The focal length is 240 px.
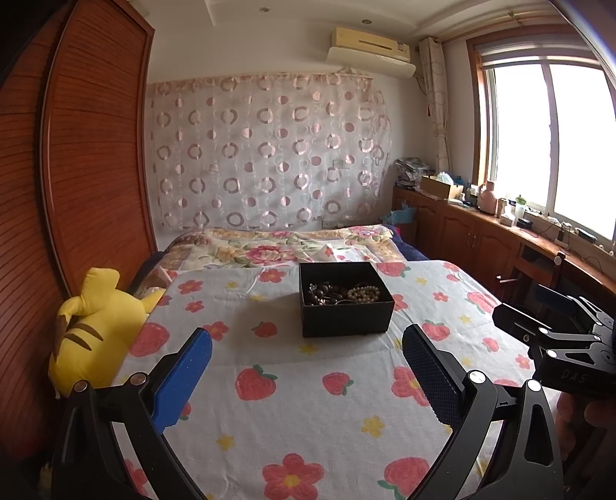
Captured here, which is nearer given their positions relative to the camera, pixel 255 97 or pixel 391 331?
pixel 391 331

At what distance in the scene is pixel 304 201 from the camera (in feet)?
7.17

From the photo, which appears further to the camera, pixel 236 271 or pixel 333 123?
pixel 333 123

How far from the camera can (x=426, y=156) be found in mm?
2086

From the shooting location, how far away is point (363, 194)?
221.8cm

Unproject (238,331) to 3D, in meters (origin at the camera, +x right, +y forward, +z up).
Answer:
(-0.103, 0.330, -0.103)

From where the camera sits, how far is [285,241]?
141.1 centimetres

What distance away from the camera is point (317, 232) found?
5.014 ft

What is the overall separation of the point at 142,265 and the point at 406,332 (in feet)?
4.26

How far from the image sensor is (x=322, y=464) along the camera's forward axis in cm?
15.9

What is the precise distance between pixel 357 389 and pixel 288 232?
4.453ft

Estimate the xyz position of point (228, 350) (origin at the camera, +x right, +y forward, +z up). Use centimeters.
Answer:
(-10.7, 29.3, -12.1)

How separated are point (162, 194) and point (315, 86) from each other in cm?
173.4

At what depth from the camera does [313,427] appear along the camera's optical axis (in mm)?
198

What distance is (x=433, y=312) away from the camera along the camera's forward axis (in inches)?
14.54

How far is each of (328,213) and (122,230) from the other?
180.8 cm

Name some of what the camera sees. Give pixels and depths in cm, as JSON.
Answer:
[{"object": "open black box", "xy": [346, 324], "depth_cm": 31.5}, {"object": "bed", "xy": [292, 415], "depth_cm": 21.1}]

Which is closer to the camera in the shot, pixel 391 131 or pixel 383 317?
pixel 383 317
